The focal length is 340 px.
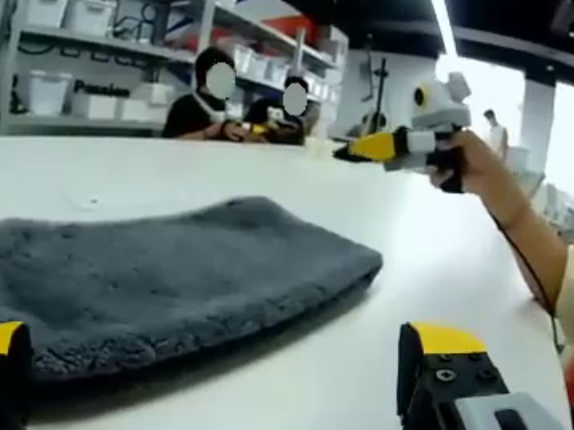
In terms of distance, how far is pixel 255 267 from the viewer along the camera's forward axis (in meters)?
0.277

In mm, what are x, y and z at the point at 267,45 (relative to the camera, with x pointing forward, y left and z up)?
(4017, 176, 2178)

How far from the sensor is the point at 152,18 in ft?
8.469

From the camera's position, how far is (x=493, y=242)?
26.45 inches

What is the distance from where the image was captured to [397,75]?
6.063 m

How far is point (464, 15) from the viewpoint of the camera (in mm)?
4003

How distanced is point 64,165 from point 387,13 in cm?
552.4

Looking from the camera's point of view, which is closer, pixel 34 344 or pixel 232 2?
pixel 34 344

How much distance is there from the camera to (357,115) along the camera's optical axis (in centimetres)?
584.9

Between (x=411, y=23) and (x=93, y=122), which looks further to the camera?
(x=411, y=23)

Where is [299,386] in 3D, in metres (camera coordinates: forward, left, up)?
(0.200, -0.013, -0.110)

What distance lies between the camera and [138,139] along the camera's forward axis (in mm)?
1041

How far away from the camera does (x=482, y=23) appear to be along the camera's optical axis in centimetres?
403.9

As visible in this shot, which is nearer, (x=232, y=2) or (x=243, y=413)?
(x=243, y=413)

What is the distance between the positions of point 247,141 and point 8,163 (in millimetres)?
1205

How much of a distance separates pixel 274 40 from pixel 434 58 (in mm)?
3874

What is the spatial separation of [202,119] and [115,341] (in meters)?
1.644
